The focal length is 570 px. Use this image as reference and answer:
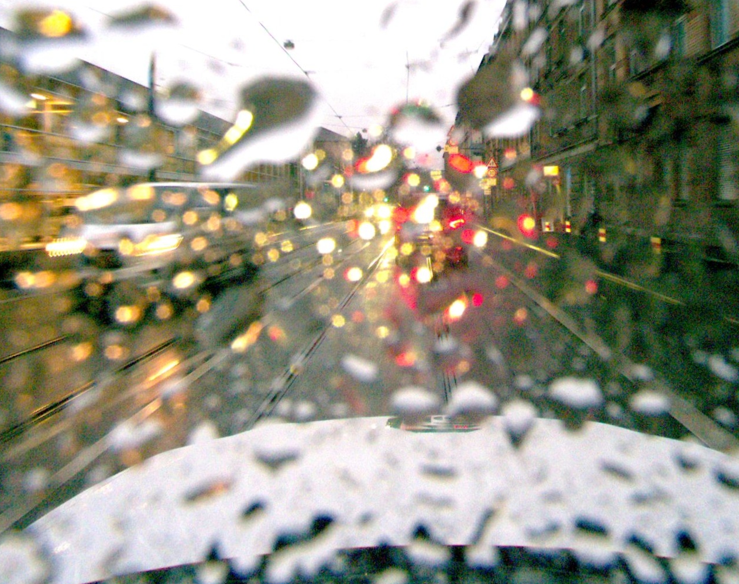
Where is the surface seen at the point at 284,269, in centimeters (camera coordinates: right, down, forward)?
(-192, -56, 1352)

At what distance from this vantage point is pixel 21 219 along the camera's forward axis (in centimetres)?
2095

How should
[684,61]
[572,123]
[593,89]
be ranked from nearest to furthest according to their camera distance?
[684,61], [593,89], [572,123]

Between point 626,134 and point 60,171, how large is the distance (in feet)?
68.8

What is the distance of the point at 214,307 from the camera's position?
901 cm

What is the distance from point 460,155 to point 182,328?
2755 cm

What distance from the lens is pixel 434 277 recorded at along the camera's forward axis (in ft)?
43.5

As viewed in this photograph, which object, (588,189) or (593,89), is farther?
(588,189)

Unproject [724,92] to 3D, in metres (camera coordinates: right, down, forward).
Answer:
(8.14, -4.44, 11.75)

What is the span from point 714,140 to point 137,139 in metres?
23.7

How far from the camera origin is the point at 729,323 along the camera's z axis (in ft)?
23.1

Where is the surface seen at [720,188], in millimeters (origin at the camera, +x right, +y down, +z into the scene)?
(8402, -2391, 12610)

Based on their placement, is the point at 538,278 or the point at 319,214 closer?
the point at 538,278

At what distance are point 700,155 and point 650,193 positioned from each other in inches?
126

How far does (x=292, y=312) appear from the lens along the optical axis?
8297 mm

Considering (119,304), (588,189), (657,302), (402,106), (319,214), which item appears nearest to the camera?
(657,302)

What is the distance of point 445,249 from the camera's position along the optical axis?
13.2 m

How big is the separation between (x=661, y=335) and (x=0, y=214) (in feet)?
62.3

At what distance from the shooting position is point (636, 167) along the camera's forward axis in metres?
17.8

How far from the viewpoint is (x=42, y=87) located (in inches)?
780

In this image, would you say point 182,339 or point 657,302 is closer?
point 657,302

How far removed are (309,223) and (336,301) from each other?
33.1 meters

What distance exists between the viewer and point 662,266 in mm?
10099
